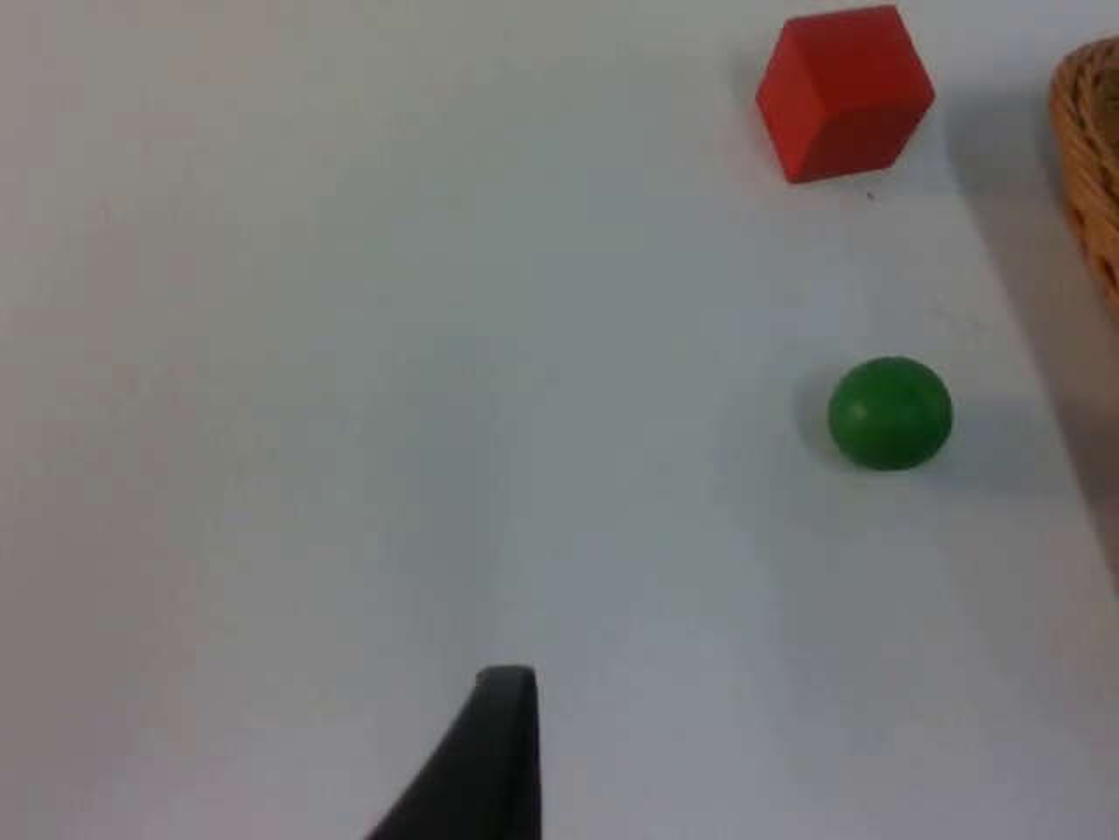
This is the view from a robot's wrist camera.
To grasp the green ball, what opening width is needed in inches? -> 1.7
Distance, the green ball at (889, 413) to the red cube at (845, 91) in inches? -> 5.2
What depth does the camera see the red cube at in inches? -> 16.7
